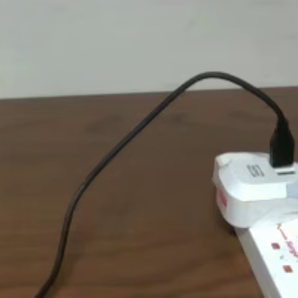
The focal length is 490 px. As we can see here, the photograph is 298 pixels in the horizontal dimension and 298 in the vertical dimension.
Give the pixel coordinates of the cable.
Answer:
(61, 246)

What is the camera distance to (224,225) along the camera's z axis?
38.6cm

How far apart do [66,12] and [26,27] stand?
5.1 cm

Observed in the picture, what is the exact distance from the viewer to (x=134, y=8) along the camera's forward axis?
57.4cm

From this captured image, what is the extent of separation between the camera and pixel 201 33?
599mm

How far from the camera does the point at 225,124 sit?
21.32 inches

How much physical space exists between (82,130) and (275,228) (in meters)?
0.261

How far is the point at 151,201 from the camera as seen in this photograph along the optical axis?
412mm

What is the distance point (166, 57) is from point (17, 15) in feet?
0.609

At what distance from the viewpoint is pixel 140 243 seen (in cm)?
36.4

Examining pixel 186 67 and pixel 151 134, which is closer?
pixel 151 134

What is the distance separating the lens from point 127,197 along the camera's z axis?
0.418 m

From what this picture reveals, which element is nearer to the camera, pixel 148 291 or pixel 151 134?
pixel 148 291

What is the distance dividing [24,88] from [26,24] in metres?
0.081

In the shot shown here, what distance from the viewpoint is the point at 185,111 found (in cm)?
57.4

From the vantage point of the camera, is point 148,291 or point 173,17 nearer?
point 148,291

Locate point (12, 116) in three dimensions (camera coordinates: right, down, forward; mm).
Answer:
(-159, -37, 558)

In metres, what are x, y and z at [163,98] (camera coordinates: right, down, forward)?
(0.017, -0.062, 0.608)
